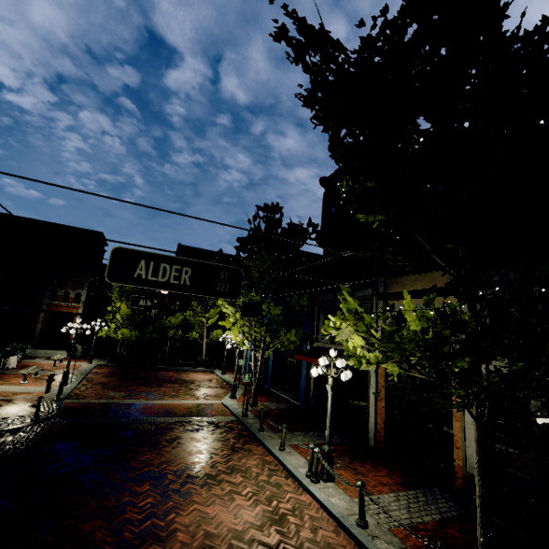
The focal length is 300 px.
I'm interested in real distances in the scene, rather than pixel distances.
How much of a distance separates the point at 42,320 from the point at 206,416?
77.5 ft

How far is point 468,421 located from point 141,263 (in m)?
10.4

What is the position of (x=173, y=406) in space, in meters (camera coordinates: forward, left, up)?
(15.36, 5.14, -6.65)

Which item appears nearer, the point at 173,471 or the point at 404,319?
the point at 404,319

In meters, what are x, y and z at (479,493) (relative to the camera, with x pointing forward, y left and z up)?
(5.74, -3.83, -4.07)

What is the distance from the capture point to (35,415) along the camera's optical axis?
1137 cm

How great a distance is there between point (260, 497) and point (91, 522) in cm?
385

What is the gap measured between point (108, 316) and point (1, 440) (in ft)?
55.5

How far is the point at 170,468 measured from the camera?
29.3 feet

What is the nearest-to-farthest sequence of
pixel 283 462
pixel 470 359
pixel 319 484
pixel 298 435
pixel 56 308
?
pixel 470 359 < pixel 319 484 < pixel 283 462 < pixel 298 435 < pixel 56 308

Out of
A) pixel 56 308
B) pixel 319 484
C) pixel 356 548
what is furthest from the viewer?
pixel 56 308

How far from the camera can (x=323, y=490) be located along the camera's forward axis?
27.2ft

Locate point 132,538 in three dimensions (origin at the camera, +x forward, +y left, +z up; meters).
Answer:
(5.98, 2.78, -5.12)

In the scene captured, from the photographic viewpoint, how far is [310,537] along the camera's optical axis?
6.56 meters

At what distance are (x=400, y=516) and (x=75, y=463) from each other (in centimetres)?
879

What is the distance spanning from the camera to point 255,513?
7.18 meters

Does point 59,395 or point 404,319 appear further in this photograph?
point 59,395

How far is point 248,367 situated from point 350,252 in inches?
921

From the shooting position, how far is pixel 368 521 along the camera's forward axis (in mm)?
7103

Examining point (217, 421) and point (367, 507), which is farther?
point (217, 421)

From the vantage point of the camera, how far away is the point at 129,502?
7.09m

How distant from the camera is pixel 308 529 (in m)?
6.81

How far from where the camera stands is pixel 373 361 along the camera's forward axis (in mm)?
6521
